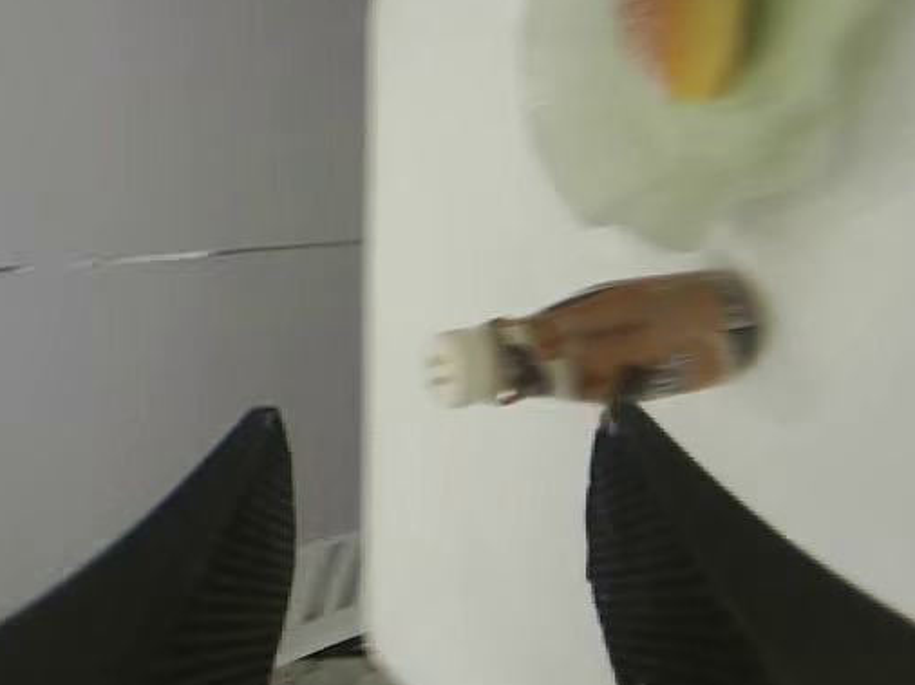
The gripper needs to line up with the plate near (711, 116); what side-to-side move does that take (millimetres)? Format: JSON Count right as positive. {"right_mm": 141}
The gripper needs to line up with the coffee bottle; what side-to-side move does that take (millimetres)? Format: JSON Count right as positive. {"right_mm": 86}
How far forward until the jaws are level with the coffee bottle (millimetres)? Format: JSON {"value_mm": 234}
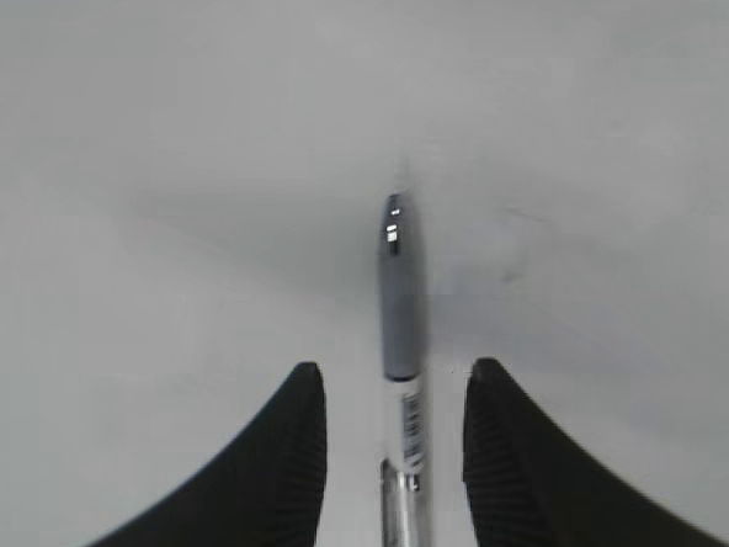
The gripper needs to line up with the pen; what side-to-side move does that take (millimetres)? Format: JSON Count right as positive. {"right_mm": 4}
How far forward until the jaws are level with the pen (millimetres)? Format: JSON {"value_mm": 57}
